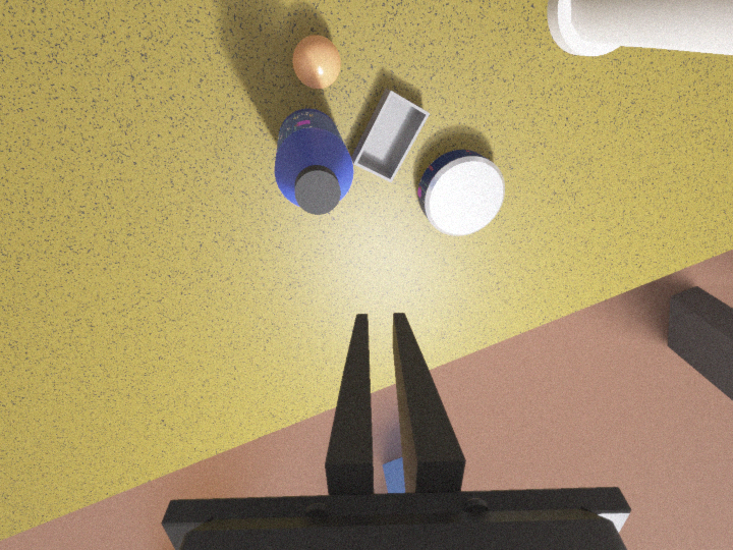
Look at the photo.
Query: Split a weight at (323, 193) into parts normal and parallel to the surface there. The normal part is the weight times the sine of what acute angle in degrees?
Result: 90 deg
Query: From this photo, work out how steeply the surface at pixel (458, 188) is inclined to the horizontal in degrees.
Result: 0 deg
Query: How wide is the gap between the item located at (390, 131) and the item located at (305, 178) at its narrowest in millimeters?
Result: 14 mm
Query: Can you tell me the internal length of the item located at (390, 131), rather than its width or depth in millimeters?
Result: 67 mm
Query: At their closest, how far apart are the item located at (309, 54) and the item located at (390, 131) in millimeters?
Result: 47 mm
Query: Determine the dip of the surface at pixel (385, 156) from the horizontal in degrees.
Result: 0 deg
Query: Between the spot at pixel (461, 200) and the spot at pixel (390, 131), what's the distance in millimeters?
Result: 98 mm
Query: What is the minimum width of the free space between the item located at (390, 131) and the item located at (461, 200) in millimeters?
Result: 32 mm
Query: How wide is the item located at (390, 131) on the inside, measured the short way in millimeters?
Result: 37 mm
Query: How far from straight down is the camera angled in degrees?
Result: 32 deg
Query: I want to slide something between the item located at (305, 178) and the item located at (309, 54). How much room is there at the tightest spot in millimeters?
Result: 20 mm
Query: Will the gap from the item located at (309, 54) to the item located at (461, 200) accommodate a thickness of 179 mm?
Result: No
